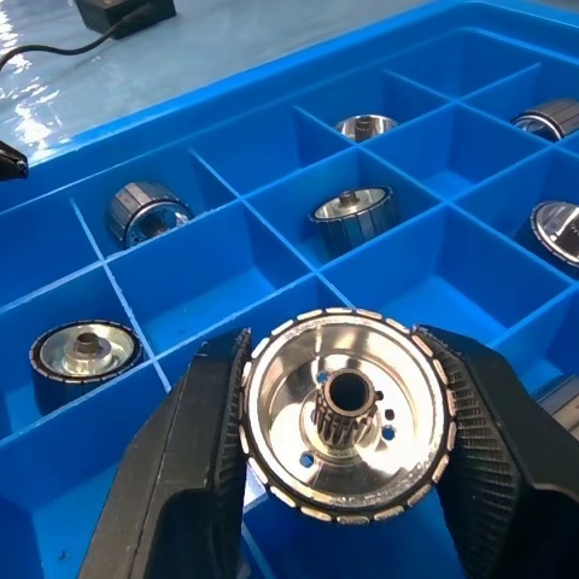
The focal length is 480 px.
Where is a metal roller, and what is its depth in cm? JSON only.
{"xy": [350, 428], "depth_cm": 7.4}
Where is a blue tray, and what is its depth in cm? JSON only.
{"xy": [466, 192], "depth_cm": 17.1}
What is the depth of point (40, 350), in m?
0.151
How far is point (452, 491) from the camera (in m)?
0.078
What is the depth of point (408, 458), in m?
0.074
